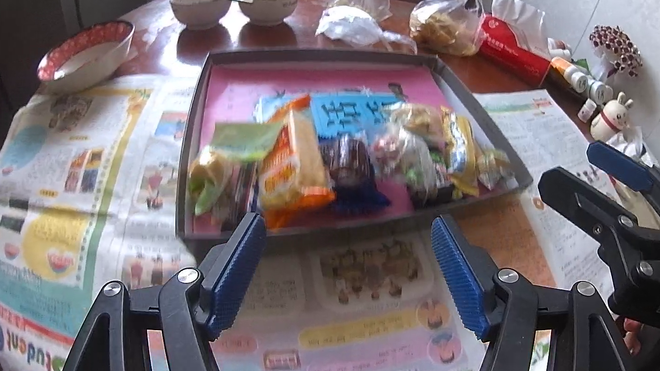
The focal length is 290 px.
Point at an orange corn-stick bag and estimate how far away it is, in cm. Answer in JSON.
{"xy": [293, 177], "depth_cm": 17.7}
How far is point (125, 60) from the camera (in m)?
0.322
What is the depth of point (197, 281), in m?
0.068
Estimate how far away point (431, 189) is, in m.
0.215
